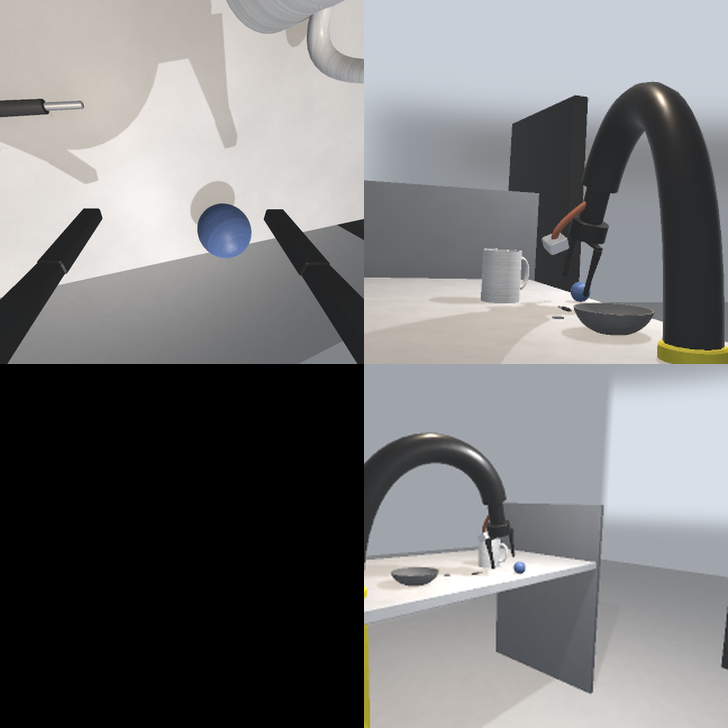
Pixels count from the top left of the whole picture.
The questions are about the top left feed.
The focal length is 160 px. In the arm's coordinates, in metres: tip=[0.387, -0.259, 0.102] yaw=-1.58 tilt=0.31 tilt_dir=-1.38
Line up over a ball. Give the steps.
Ball: pixel (224, 230)
Where the gripper would land: (167, 184)
Error right in the image ≈ 0.031 m
Error up in the image ≈ -0.024 m
Image right, in the arm's axes = (cos(yaw), sin(yaw)) = (cos(-1.58), sin(-1.58)) = (-0.009, -1.000)
Image up, in the arm's axes = (-sin(yaw), cos(yaw)) = (1.000, -0.009)
Move = error right × image right + error up × image up = 0.031 × (-0.009, -1.000) + (-0.024) × (1.000, -0.009) = (-0.024, -0.031) m
New position = tip + move = (0.387, -0.259) + (-0.024, -0.031) = (0.363, -0.290) m
Distance to move = √((-0.024)² + (-0.031)²) = 0.039 m
Lined up to begin with (within 0.02 m)? 0.039 ≥ 0.02, so no
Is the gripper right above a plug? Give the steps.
Plug: pixel (34, 106)
Where the gripper would land: (167, 184)
Error right in the image ≈ -0.068 m
Error up in the image ≈ 0.055 m
Image right, in the arm's axes = (cos(yaw), sin(yaw)) = (cos(-1.58), sin(-1.58)) = (-0.009, -1.000)
Image up, in the arm's axes = (-sin(yaw), cos(yaw)) = (1.000, -0.009)
Move = error right × image right + error up × image up = -0.068 × (-0.009, -1.000) + 0.055 × (1.000, -0.009) = (0.056, 0.068) m
New position = tip + move = (0.387, -0.259) + (0.056, 0.068) = (0.443, -0.191) m
Distance to move = √(0.056² + 0.068²) = 0.088 m
Lined up (within 0.02 m)? 0.088 ≥ 0.02, so no
